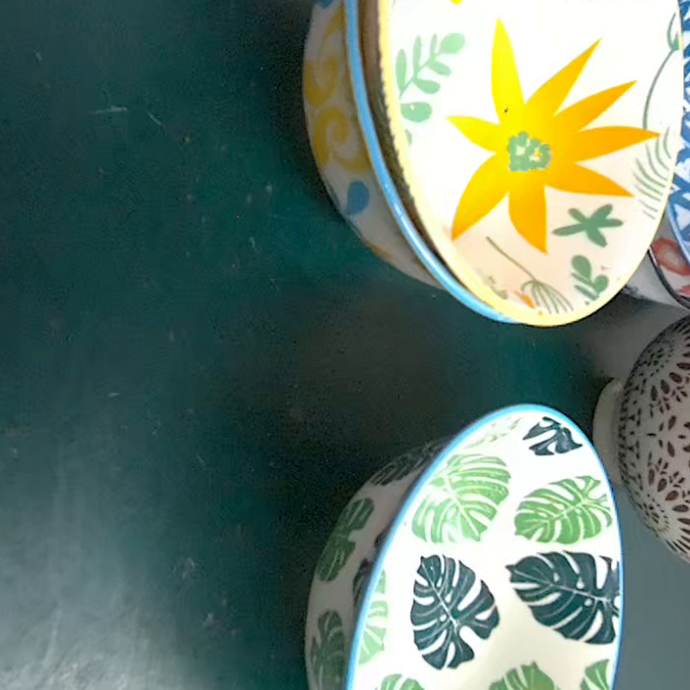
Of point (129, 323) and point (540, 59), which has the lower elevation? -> point (129, 323)
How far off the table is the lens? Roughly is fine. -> 6 inches
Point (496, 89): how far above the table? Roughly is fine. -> 1 inch
